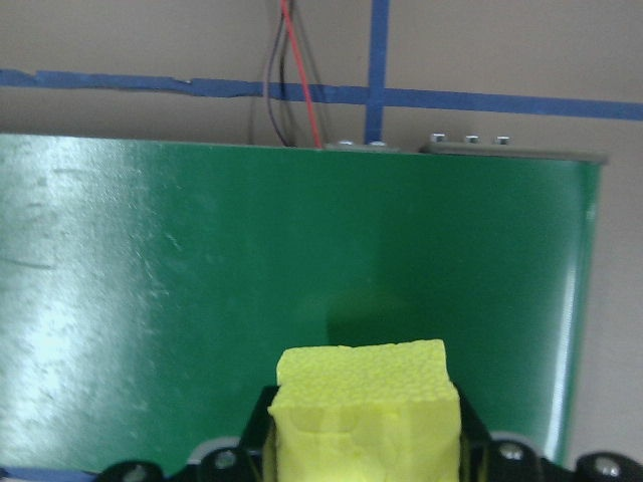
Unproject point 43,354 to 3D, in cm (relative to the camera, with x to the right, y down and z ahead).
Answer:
(-12.5, 5.1, 20.5)

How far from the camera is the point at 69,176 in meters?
0.200

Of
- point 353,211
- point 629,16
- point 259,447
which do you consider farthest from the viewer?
point 629,16

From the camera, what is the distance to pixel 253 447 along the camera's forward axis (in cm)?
11.6

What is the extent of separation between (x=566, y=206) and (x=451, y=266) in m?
0.056

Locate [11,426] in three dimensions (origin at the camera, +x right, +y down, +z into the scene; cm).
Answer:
(-14.1, 8.3, 20.7)

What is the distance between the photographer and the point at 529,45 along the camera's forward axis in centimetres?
28.5

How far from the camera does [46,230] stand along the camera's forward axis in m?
0.202

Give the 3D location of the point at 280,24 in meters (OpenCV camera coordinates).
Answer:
(-0.027, -0.131, 0.282)

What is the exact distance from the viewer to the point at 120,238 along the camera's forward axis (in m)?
0.201

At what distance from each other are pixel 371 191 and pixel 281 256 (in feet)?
0.155

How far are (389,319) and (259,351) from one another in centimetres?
5.8

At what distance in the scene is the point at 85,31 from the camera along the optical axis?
0.277 meters

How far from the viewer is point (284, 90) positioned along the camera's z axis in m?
0.285

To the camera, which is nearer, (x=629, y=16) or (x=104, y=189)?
(x=104, y=189)

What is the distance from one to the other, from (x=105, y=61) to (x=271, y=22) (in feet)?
0.337

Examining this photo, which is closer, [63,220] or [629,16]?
[63,220]

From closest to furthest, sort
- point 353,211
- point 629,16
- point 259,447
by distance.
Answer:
point 259,447, point 353,211, point 629,16

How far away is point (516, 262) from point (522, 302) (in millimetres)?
18

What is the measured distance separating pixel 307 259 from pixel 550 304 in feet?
0.355

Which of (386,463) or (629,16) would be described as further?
(629,16)

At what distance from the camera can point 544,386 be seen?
0.676ft

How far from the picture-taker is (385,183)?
0.198 metres
